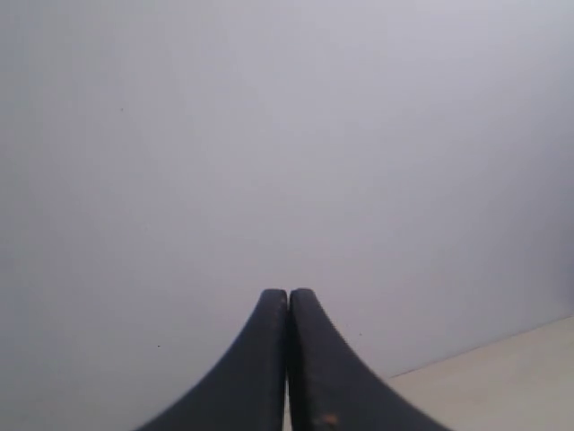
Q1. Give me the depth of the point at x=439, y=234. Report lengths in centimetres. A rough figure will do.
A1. 64 cm

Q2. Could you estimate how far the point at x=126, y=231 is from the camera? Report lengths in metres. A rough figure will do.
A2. 0.63 m

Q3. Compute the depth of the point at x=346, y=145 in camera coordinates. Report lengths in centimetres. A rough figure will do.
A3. 61 cm

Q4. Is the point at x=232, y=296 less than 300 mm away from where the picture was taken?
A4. no

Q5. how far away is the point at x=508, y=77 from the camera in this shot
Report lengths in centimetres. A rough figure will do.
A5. 60 cm

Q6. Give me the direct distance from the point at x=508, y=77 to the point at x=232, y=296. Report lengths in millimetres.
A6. 485 mm

